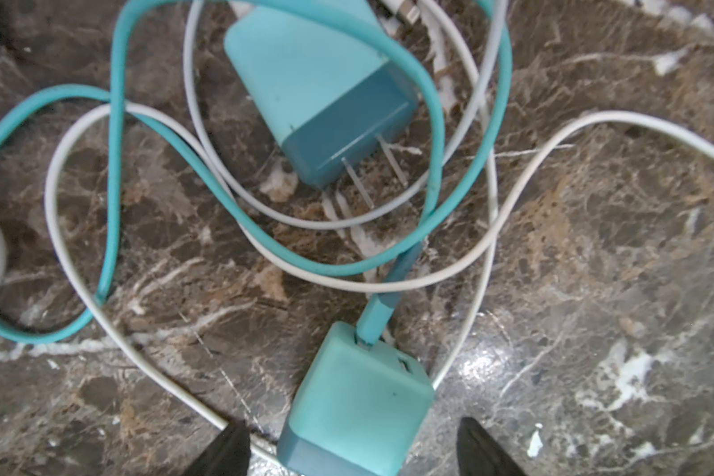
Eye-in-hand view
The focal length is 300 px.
**Where do I need to move, side to side and up and down, to be pointing at the teal plug seen at (x=364, y=399)?**
That's 3 mm to the right and 8 mm up.

**In gripper-forward terms, how far away is the teal plug seen at (x=364, y=399) from the tips?**
6 mm or so.

